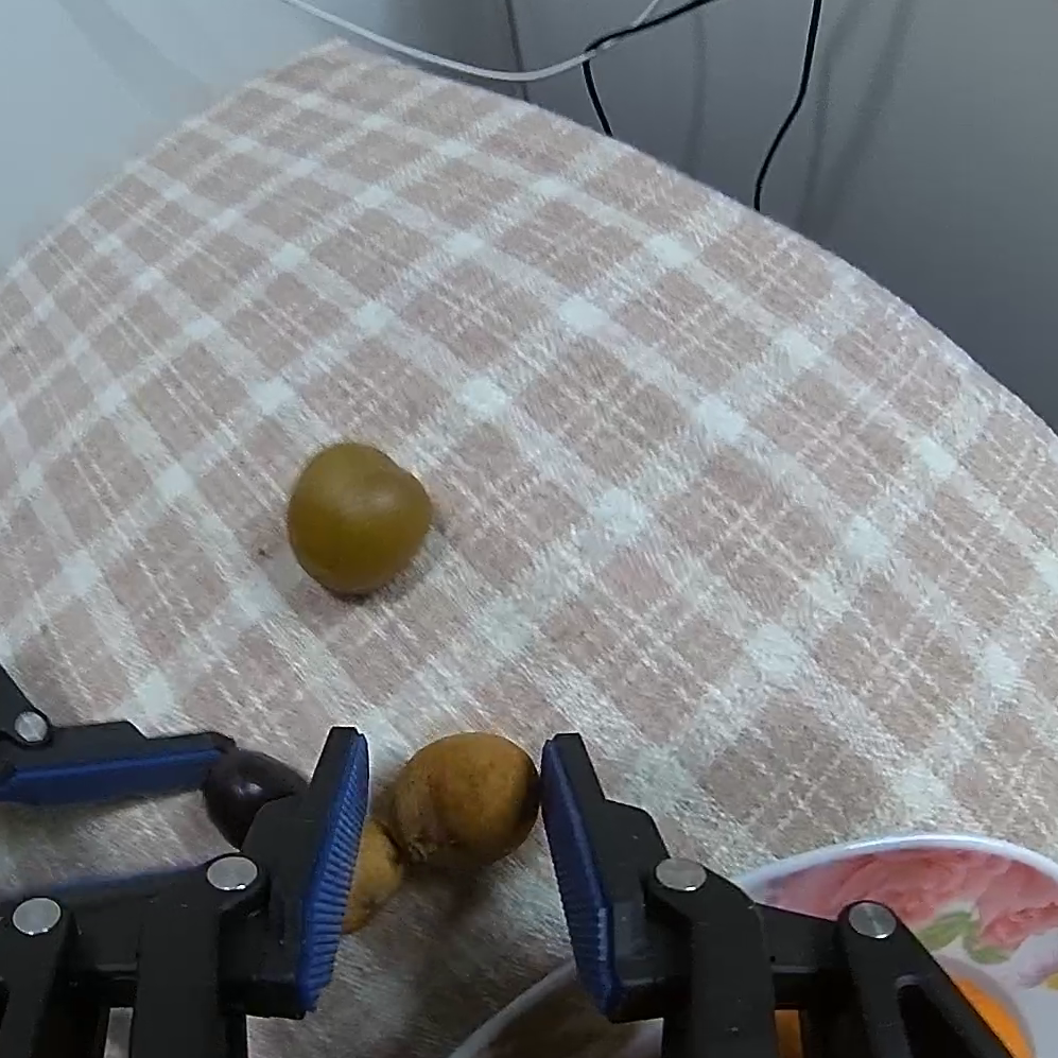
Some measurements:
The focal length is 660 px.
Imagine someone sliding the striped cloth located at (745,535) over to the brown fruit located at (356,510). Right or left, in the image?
left
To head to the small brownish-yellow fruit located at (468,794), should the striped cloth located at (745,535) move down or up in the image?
down
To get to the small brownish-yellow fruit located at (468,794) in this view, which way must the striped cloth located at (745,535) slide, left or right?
left
